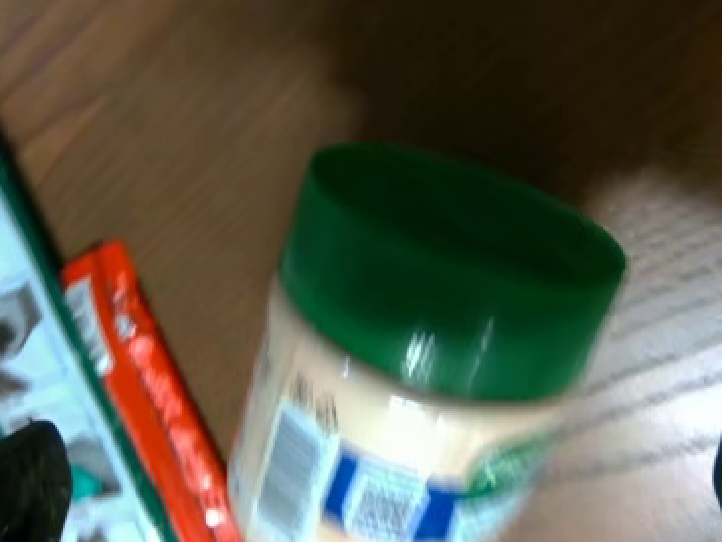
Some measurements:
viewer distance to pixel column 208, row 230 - 202 mm
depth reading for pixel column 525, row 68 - 146 mm
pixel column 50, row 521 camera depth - 94 mm
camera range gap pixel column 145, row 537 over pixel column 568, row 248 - 118 mm
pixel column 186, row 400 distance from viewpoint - 225 mm
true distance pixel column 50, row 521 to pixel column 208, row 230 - 119 mm
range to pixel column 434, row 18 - 152 mm
